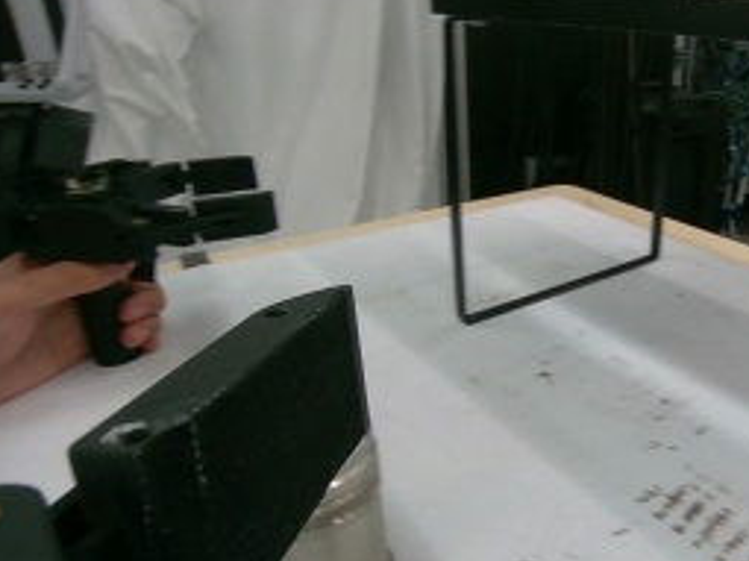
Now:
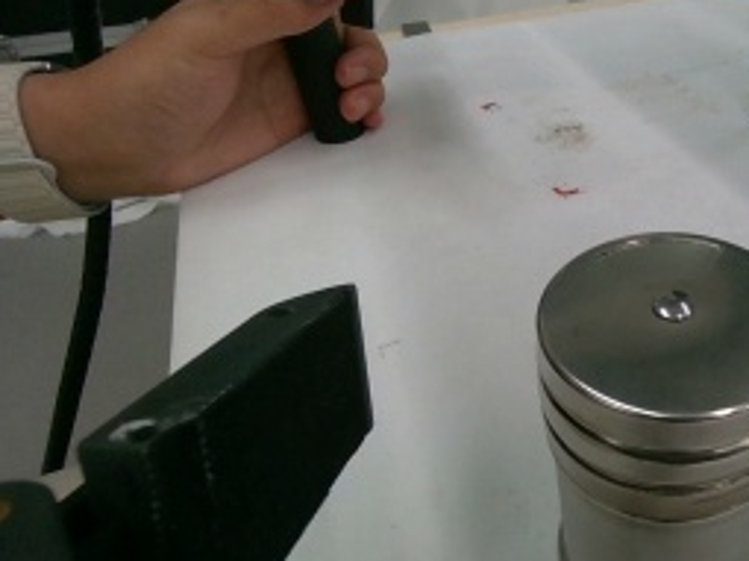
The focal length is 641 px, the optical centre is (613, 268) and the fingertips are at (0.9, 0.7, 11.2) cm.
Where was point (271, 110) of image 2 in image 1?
[57, 345]
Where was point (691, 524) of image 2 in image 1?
[324, 530]
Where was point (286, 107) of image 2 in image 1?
[70, 340]
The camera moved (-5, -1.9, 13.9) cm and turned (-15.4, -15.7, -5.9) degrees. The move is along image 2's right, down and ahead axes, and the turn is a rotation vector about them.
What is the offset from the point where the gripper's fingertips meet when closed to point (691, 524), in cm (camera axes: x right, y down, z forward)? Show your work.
Same point in image 1: (324, 530)
Lens distortion: small
Corrected for the turn = (324, 530) rotated by (15.4, 15.7, 5.9) degrees = (514, 314)
Shift in y = 314 - 524 = -210 px
Pixels from centre = 314 - 268 = 46 px
Depth = (focal length * move down - pixels from centre * move ahead) / shift = (641 * (-1.9) - 46 * 13.9) / (-210) = (-1217.9 - 639.4) / (-210) = -1857.3 / (-210) = 8.8 cm
Right of the camera = (x - centre x) * depth / focal length = (691 - 613) * 8.8 / 641 = 1.1 cm
Down from the camera = (y - centre y) * depth / focal length = (524 - 268) * 8.8 / 641 = 3.5 cm
Offset = (right, down, depth) - fingertips = (1.1, 3.5, 8.8) - (0.9, 0.7, 11.2) = (0.2, 2.8, -2.4) cm
Between the fingers? no
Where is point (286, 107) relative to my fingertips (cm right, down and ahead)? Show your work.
Same point in image 1: (70, 340)
Lens distortion: small, but the point shifts too little to triangulate reliably
Estimated depth: about 29.6 cm
Right of the camera = (x - centre x) * depth / focal length = (286 - 613) * 29.6 / 641 = -15.1 cm
Down from the camera = (y - centre y) * depth / focal length = (107 - 268) * 29.6 / 641 = -7.4 cm
Offset = (right, down, depth) - fingertips = (-15.1, -7.4, 29.6) - (0.9, 0.7, 11.2) = (-16.0, -8.1, 18.4) cm
Between the fingers? no
